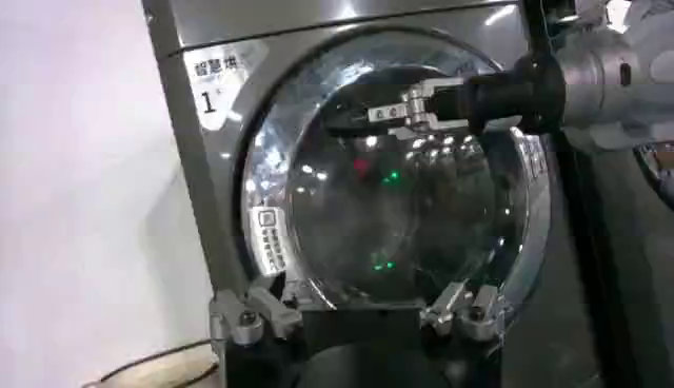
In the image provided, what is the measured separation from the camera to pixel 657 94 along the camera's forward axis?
0.28 meters

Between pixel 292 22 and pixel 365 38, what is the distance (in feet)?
0.31

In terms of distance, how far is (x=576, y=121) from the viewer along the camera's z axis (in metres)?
0.31

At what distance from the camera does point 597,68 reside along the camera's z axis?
290 mm

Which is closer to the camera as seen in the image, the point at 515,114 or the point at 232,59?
the point at 515,114

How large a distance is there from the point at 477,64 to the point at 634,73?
167 mm

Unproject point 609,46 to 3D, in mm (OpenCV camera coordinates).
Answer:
(230, -125, 292)

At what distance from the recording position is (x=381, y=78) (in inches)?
16.96

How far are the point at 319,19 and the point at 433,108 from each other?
0.758 feet

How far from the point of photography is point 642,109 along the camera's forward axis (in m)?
0.29

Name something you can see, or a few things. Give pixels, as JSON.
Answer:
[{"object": "door", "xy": [399, 212]}]

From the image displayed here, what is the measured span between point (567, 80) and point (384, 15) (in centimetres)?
24.8

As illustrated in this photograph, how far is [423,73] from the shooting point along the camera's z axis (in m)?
0.43

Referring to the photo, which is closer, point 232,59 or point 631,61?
point 631,61

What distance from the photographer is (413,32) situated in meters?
0.42

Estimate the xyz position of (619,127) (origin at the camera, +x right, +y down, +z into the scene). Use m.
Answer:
(0.255, -0.061, 0.312)

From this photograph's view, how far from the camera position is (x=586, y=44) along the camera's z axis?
0.30m

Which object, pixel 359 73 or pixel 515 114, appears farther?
pixel 359 73
